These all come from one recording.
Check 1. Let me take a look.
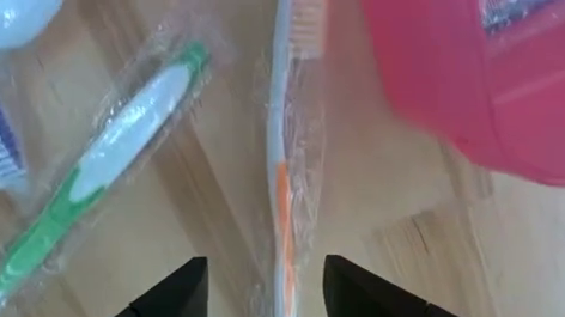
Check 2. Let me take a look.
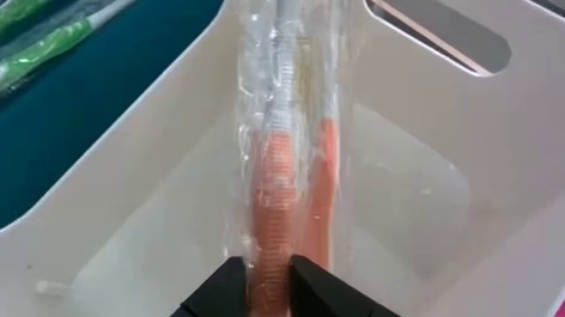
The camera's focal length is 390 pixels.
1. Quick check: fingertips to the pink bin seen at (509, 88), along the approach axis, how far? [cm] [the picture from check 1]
5.3 cm.
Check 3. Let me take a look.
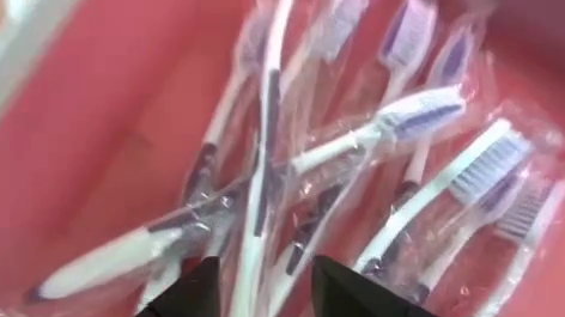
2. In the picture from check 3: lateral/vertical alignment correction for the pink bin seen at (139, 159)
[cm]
5.3 cm to the left and 1.7 cm up, then it's aligned.
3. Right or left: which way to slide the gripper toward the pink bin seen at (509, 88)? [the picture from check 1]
For the pink bin seen at (509, 88), it's right.
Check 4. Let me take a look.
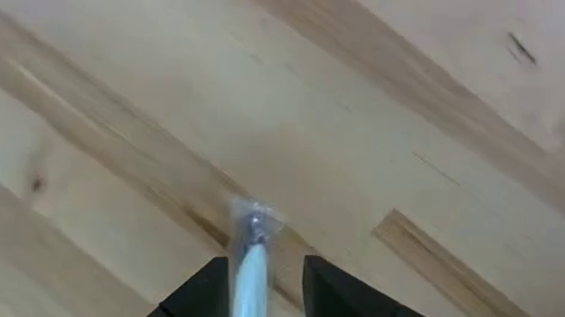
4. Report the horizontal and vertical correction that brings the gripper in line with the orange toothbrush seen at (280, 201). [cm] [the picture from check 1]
Needs 0.6 cm to the right and 0.6 cm up to point at the orange toothbrush seen at (280, 201).
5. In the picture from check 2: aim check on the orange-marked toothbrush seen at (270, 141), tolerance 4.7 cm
yes
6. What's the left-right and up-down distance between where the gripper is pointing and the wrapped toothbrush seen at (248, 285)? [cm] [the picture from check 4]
About 0.7 cm to the left and 1.9 cm down.
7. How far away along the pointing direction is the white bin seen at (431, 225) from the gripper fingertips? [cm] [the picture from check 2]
Looks like 6.6 cm.
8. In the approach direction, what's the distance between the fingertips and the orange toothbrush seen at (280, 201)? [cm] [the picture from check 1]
Close to 4.8 cm.
